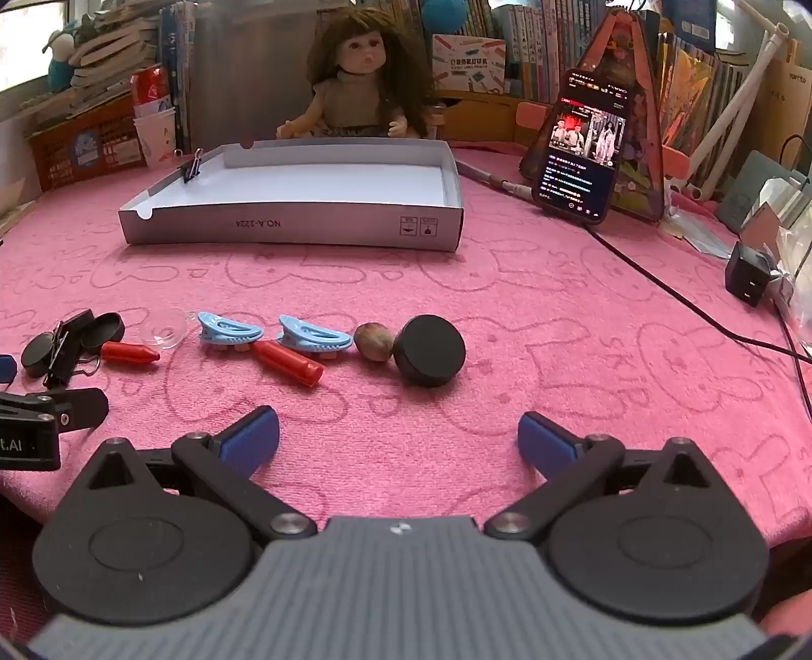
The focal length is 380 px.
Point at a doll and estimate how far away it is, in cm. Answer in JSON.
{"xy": [360, 76], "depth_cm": 43.9}
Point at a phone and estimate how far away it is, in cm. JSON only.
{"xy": [583, 147], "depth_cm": 32.3}
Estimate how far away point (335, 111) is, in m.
0.478
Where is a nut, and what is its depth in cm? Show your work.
Position in the image: (374, 341)
Edge pixels: (354, 339), (393, 345)
Apparent span = sqrt((393 - 354)^2 + (345 - 339)^2) = 39 px
Physical span ≈ 2.0 cm
Distance = focal length * physical span / apparent span = 380 * 2.0 / 39 = 19.5 cm
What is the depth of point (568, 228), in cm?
33.1
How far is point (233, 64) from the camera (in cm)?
48.4
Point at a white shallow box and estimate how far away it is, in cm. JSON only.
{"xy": [289, 228], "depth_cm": 27.0}
